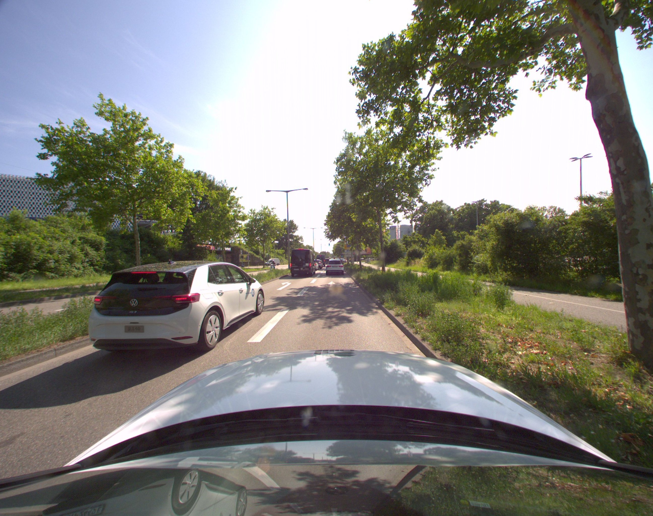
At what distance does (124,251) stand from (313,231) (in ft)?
137

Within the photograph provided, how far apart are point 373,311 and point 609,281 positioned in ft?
32.7

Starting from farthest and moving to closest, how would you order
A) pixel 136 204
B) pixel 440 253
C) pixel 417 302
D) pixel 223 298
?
pixel 440 253 > pixel 136 204 > pixel 417 302 > pixel 223 298

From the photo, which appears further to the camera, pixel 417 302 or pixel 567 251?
pixel 567 251

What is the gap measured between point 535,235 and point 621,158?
1260 cm

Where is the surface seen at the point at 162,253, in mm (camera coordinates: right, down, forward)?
(-25835, -516, 37452)

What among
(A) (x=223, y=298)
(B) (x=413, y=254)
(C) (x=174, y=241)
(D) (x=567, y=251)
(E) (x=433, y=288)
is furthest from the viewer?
(C) (x=174, y=241)

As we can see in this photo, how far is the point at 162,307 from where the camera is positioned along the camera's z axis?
11.2ft

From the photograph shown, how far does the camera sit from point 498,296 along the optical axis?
645 centimetres

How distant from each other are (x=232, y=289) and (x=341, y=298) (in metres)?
5.33

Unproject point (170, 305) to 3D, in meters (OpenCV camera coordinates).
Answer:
(-2.28, 0.69, 3.47)

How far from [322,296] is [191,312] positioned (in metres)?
6.98

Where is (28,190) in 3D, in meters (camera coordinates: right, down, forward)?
(-92.90, -20.10, 74.96)

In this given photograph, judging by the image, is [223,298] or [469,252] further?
[469,252]

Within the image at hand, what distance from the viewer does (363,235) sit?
2988 centimetres

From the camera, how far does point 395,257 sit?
161ft

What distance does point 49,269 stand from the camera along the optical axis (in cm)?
2110

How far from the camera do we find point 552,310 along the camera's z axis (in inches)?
241

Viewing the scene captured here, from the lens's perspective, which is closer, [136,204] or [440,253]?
[136,204]

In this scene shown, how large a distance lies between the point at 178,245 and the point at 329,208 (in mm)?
28908

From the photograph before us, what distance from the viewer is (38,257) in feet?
66.5

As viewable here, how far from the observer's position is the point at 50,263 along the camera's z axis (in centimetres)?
2110

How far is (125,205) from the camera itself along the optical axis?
1671cm
